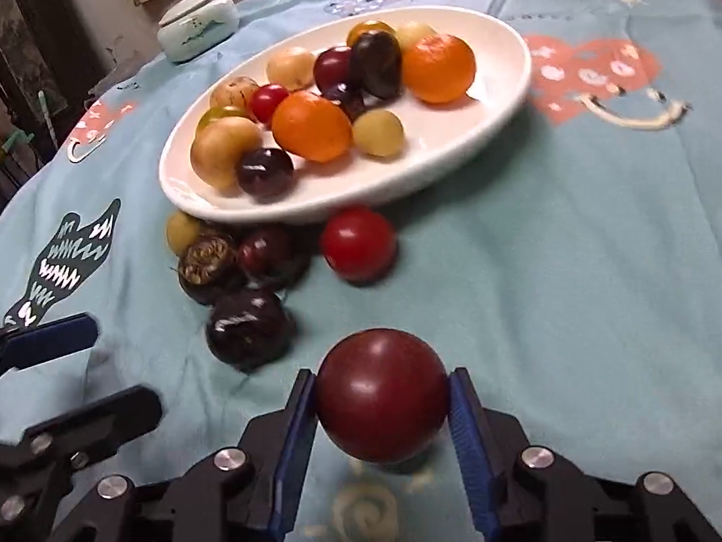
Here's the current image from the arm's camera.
Operator: How far into the scene is the dark red plum, counting from the camera? (Unit: mm) Answer in JSON.
Robot: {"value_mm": 98}
Operator: Any idea how wide the dark red plum is? (Unit: mm) Answer in JSON.
Robot: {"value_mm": 37}
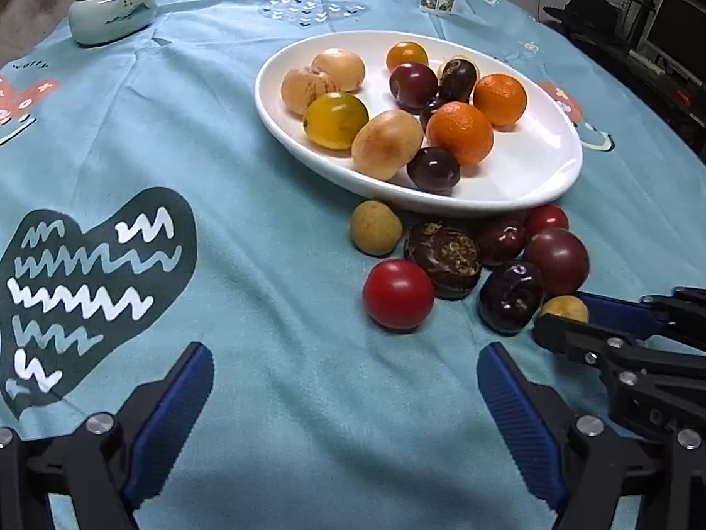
Operator: How far into the scene is the lidded ceramic jar, counting from the camera? (Unit: mm) Answer in JSON.
Robot: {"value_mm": 371}
Operator: Any idea how wide the red tomato is? (Unit: mm) Answer in JSON.
Robot: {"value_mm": 33}
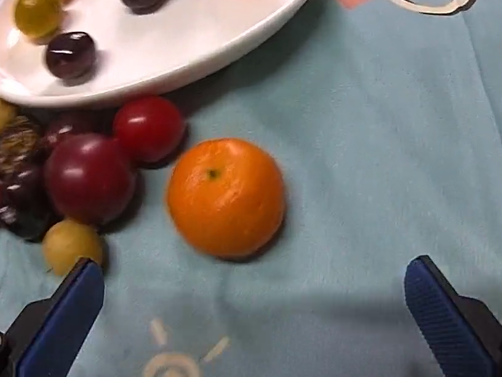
Operator: How far into the scene is the white oval plate, counting from the camera? (Unit: mm) Answer in JSON.
Robot: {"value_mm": 213}
Operator: Any idea how wide the orange is? (Unit: mm) Answer in JSON.
Robot: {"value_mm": 44}
